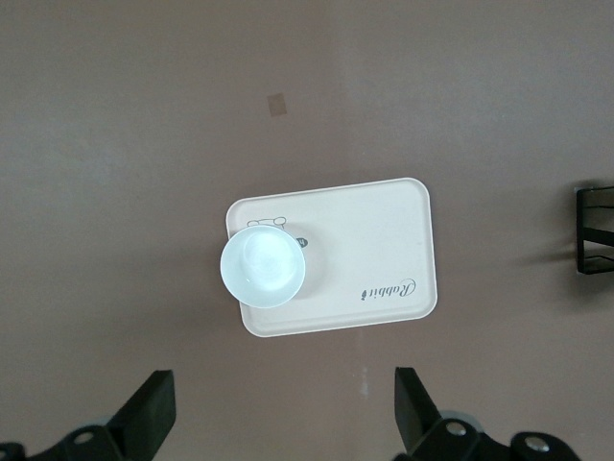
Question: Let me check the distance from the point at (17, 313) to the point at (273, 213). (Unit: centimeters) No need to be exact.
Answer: about 45 centimeters

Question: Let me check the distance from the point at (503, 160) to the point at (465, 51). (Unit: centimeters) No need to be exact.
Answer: about 17 centimeters

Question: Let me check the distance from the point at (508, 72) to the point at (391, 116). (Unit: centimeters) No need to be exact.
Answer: about 18 centimeters

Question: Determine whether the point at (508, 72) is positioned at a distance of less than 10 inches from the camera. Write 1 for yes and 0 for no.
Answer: 0

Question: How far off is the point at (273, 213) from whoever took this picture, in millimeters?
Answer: about 566 millimeters

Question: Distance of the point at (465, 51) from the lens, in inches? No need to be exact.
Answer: about 21 inches

